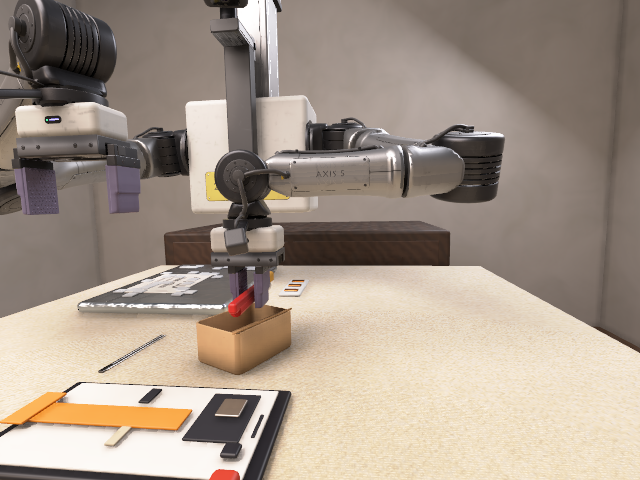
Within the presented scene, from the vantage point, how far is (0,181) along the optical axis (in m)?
0.504

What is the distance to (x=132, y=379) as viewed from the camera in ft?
1.517

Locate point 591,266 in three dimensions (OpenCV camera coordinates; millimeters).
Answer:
(1994, 195, 2544)

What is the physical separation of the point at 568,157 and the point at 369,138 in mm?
2470

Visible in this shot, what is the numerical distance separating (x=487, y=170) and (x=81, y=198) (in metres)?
3.169

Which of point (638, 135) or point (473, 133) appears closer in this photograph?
point (473, 133)

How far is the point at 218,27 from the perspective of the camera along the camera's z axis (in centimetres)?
70.2

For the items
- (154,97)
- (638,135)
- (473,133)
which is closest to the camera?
(473,133)

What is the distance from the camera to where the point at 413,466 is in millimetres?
302

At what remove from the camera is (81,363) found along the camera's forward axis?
20.16 inches

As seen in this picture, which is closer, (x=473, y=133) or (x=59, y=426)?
(x=59, y=426)

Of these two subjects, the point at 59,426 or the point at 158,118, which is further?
the point at 158,118

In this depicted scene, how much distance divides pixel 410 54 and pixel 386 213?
1163 mm

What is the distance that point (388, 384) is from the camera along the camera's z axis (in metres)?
0.437

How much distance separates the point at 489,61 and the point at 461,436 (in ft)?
9.159

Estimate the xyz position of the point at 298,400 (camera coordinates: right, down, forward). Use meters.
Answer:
(-0.025, 0.188, 0.406)

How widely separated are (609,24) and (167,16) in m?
3.176

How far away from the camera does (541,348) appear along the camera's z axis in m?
0.533

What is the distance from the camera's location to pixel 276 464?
12.12 inches

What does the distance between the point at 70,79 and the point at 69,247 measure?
2.860 metres

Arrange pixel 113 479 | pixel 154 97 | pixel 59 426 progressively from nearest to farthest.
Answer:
pixel 113 479 → pixel 59 426 → pixel 154 97

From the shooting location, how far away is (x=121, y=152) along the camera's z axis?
0.373 m

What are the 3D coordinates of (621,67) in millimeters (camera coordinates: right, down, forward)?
(2048, -1172, 2354)
